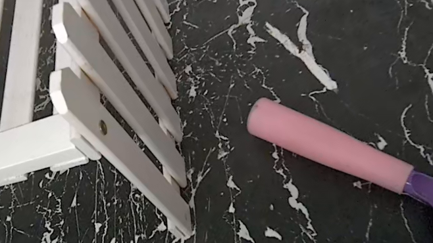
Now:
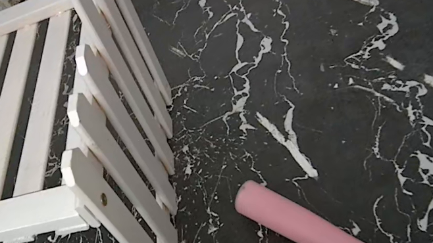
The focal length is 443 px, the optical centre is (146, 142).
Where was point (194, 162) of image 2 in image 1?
[198, 83]
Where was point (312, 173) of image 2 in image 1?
[331, 85]
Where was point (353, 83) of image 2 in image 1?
out of view
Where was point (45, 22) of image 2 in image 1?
out of view
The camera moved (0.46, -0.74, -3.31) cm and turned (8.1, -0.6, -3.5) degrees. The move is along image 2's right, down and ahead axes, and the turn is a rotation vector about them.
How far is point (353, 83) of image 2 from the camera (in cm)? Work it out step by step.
Same point in image 1: out of view, so can't triangulate
Estimated depth ≈ 37.5 cm
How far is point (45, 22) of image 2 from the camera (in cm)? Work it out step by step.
Same point in image 1: out of view, so can't triangulate
Estimated depth ≈ 37.7 cm
